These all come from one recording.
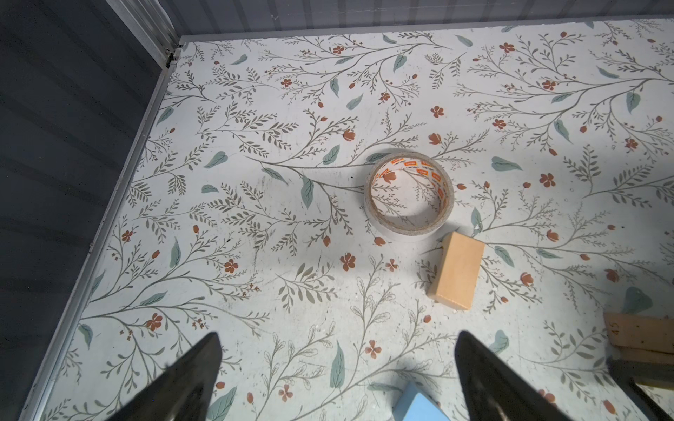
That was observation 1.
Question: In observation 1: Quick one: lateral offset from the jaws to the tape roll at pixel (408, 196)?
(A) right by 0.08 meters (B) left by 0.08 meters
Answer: (A) right by 0.08 meters

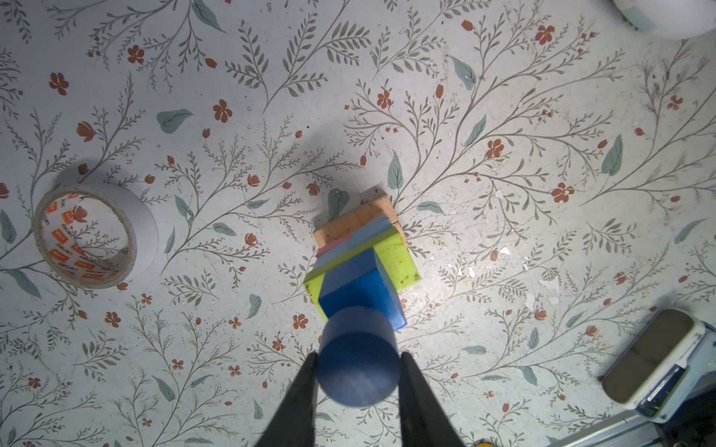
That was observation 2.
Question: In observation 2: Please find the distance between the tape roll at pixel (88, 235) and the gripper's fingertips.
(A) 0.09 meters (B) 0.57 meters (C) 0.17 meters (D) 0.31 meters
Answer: (D) 0.31 meters

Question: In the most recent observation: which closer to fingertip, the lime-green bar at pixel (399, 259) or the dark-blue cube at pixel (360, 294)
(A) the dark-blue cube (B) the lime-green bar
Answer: (A) the dark-blue cube

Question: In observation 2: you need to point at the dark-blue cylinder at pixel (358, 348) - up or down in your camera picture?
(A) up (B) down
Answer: (A) up

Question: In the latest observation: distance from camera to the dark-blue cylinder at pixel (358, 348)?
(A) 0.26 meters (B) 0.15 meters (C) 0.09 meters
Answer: (C) 0.09 meters

